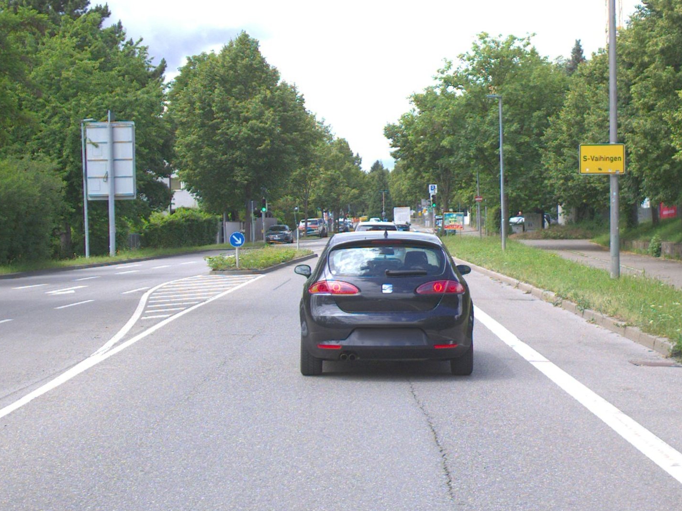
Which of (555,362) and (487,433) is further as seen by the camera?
(555,362)

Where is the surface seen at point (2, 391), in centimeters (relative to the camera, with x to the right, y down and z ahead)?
(-311, 124, 1512)

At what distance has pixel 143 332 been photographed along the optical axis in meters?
22.4

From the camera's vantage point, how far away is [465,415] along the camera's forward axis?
13.2m

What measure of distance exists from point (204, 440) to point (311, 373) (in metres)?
5.09

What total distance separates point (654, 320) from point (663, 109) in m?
34.7

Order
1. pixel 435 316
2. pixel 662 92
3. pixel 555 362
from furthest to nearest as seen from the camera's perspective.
pixel 662 92
pixel 555 362
pixel 435 316

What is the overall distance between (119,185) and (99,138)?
9.70 ft

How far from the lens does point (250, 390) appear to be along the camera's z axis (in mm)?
15084

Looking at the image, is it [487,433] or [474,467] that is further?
[487,433]

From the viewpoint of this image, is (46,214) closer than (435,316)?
No

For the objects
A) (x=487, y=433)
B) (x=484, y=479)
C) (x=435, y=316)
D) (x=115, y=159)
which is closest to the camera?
(x=484, y=479)

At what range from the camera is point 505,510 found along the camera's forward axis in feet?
29.0

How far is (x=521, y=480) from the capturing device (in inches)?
390

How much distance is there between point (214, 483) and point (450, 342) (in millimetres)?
5754

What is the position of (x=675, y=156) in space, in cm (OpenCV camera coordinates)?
(1096, -323, 5361)

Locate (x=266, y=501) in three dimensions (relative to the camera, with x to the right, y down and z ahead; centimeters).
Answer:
(-42, 137, 922)

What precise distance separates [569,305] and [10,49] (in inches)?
956

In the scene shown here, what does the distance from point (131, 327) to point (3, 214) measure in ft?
101

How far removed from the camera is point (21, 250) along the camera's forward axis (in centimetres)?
5328

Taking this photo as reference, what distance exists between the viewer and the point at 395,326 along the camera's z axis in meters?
15.3

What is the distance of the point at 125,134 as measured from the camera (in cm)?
7464

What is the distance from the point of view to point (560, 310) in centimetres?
2756
